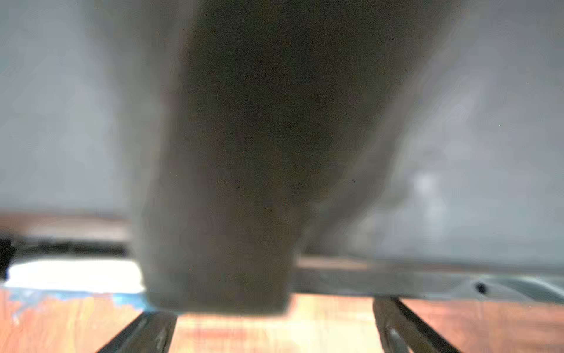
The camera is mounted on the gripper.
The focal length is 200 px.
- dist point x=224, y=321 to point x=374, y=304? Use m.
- 0.123 m
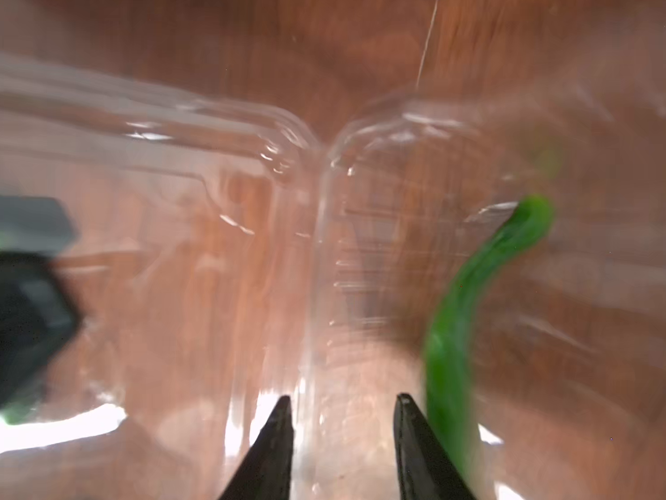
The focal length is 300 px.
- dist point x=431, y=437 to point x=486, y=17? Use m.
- 0.123 m
